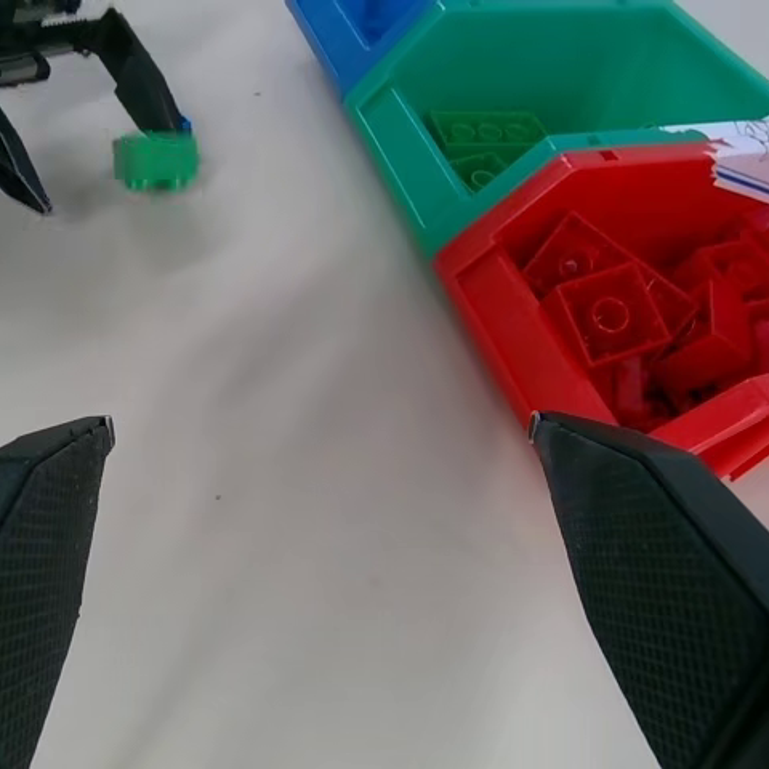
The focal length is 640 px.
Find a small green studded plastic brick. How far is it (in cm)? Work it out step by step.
Position in the image: (149, 161)
Edges: (114, 163), (198, 159)
Size in the image = sqrt((198 - 114)**2 + (163 - 159)**2) = 84 px
Actual size ~ 4.0 cm
Distance = focal length * actual size / size in the image = 640 * 4.0 / 84 = 30.5 cm
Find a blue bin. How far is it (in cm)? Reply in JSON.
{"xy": [348, 32], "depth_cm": 34.1}
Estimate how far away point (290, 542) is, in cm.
21.9
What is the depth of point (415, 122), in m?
0.294
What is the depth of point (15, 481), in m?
0.071
